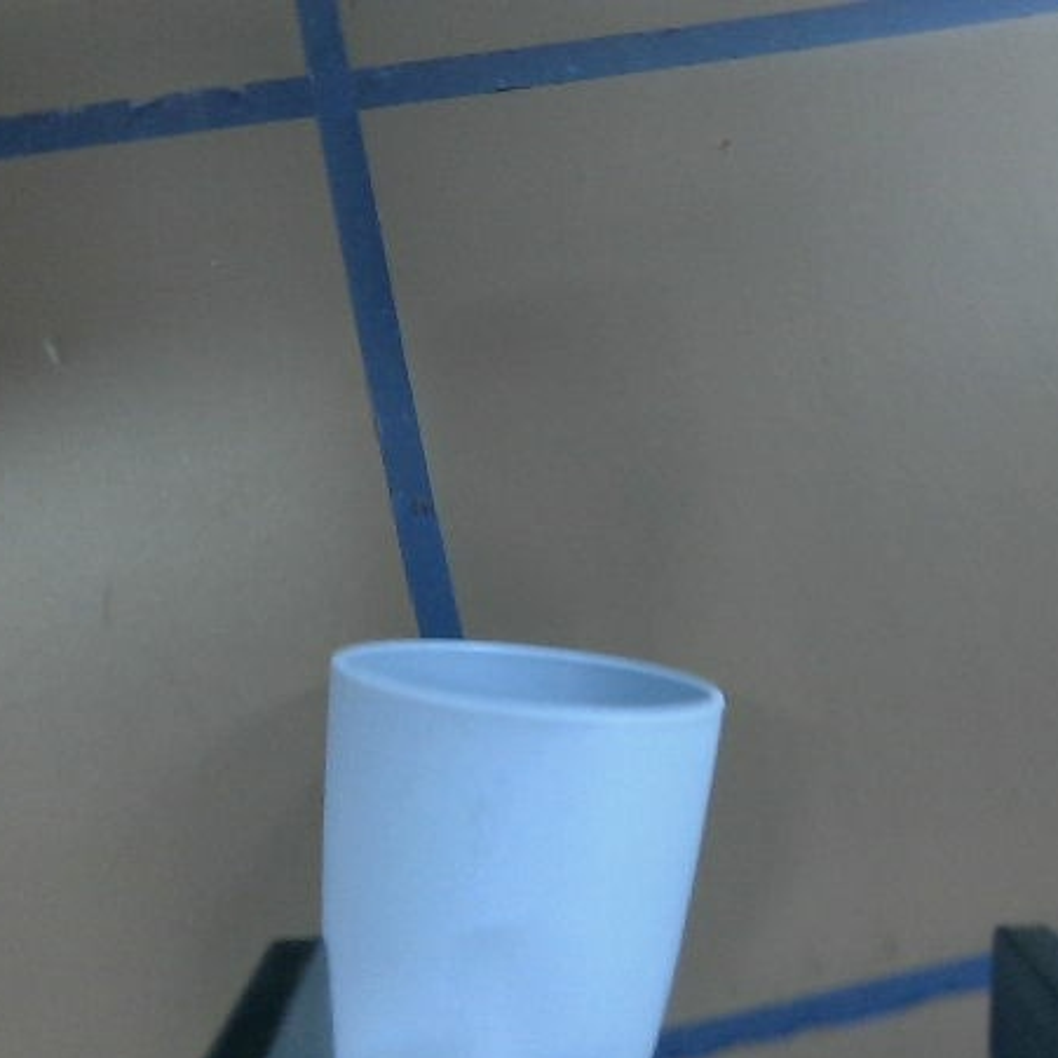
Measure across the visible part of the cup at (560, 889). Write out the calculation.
Actual size ~ 6.8 cm
Endpoints: (323, 879), (689, 895)
Size in pixels = sqrt((689 - 323)**2 + (895 - 879)**2) = 366 px
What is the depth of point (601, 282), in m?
0.266
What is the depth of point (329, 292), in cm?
25.9
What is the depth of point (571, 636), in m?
0.262
